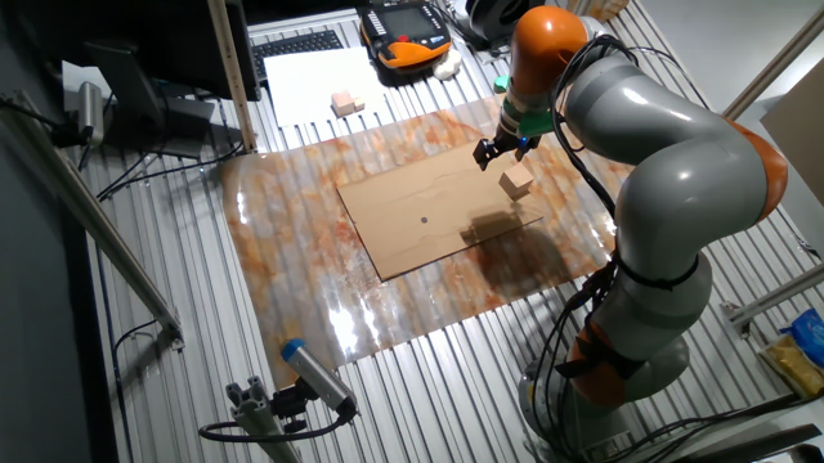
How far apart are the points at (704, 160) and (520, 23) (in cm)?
42.2
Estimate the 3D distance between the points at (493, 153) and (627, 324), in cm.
51.4
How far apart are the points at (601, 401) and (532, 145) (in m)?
0.586
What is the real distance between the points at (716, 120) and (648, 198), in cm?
17.5
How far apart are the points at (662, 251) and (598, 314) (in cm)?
23.2
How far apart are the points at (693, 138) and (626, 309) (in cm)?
27.2
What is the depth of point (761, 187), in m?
0.710
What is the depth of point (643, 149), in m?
0.839
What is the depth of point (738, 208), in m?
0.709
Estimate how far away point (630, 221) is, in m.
0.748
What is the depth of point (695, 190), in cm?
69.8
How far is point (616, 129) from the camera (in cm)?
83.5
